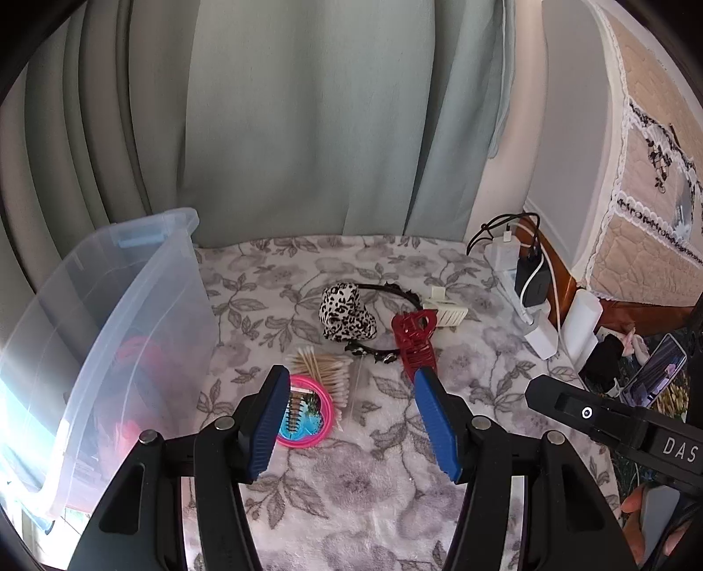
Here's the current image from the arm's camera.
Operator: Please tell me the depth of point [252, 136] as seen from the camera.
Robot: 31.9 centimetres
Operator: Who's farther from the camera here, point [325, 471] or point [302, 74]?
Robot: point [302, 74]
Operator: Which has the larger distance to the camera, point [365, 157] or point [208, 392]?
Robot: point [365, 157]
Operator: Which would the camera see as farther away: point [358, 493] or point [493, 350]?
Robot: point [493, 350]
